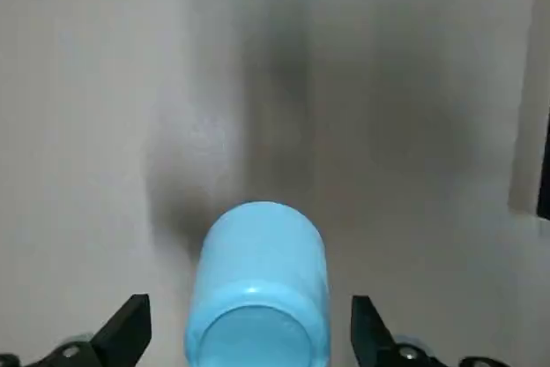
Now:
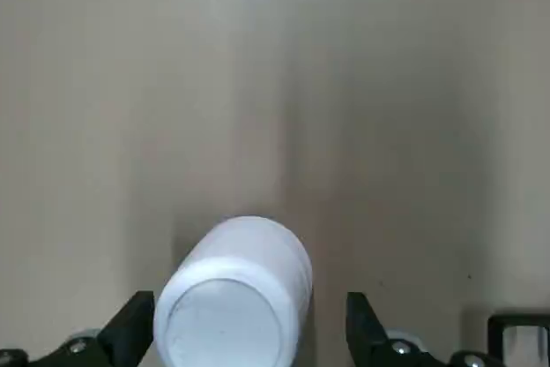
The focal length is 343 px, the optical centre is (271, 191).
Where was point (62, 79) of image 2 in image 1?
out of view
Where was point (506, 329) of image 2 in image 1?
out of view
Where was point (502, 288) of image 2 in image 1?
out of view
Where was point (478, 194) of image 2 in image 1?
out of view
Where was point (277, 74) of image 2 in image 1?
out of view
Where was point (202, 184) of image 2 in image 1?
out of view
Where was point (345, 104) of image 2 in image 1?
out of view
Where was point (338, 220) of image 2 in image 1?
out of view
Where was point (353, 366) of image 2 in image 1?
on the gripper
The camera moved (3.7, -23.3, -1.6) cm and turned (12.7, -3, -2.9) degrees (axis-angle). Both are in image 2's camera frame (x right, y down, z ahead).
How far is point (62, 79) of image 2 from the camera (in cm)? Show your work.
Same point in image 1: out of view, so can't triangulate
Depth by eye ≈ 21.7 cm
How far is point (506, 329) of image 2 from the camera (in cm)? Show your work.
Same point in image 1: out of view, so can't triangulate
Depth by eye ≈ 19.8 cm
